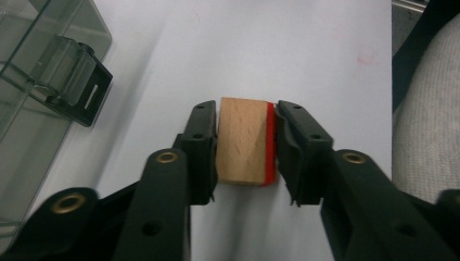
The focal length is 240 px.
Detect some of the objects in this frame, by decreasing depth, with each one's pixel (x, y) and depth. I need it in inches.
1. gray fabric chair: [426, 124], 5.8 in
2. clear plastic box: [41, 56], 3.1 in

